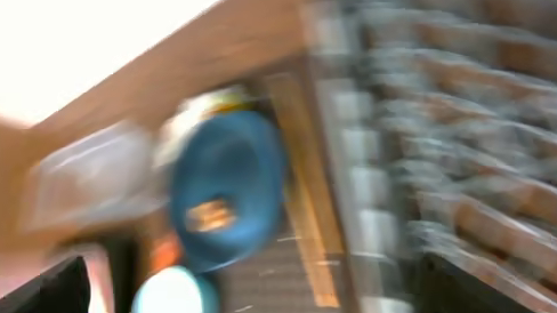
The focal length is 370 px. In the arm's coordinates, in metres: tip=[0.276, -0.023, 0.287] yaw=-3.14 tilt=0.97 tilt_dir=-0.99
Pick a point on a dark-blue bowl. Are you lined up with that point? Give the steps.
Dark-blue bowl: at (229, 168)
Going straight down, the gripper lands at: (473, 281)
Gap right in the image ≈ -0.279 m
Gap up in the image ≈ 0.147 m
Image right, in the arm's axes = (cos(yaw), sin(yaw)) = (cos(-3.14), sin(-3.14)) = (-1.000, -0.002)
Image up, in the arm's axes = (-sin(yaw), cos(yaw)) = (0.002, -1.000)
Move = gap right × image right + gap up × image up = -0.279 × (-1.000, -0.002) + 0.147 × (0.002, -1.000) = (0.279, -0.146) m
New position = tip + move = (0.276, -0.023) + (0.279, -0.146) = (0.555, -0.169) m
Distance to move = √(0.279² + (-0.146)²) = 0.315 m
Lined up (within 0.02 m)? 0.315 ≥ 0.02, so no
